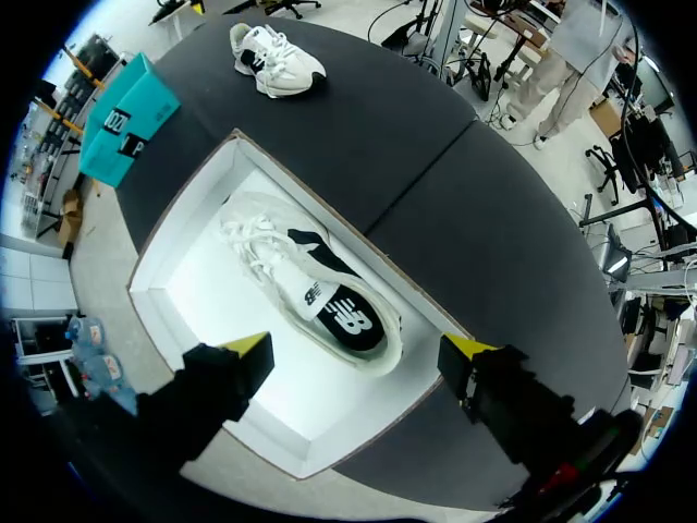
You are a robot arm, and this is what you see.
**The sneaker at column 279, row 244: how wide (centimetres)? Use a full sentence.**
The sneaker at column 279, row 244 has a width of 8 centimetres.

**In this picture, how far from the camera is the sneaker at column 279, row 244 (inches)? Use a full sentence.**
The camera is separated from the sneaker at column 279, row 244 by 9 inches.

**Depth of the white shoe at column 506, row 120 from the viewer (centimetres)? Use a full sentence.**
The camera sees the white shoe at column 506, row 120 at a depth of 112 centimetres.

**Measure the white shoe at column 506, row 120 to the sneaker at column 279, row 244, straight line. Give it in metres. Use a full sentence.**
The white shoe at column 506, row 120 and the sneaker at column 279, row 244 are 1.73 metres apart.

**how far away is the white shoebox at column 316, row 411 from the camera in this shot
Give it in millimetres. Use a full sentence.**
From where the picture was taken, the white shoebox at column 316, row 411 is about 289 millimetres away.

